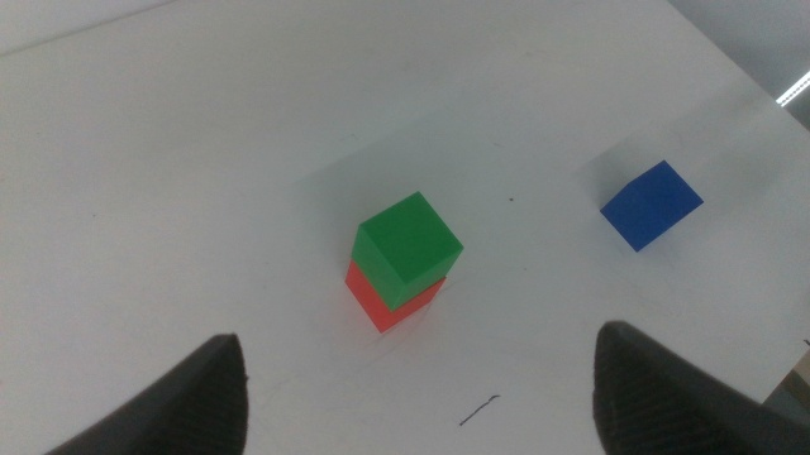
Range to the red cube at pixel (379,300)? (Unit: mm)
406mm
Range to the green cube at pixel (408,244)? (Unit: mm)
355mm
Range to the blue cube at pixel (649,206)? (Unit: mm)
488mm
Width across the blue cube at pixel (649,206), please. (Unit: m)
0.072m
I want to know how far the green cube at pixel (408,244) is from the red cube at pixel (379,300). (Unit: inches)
2.7in
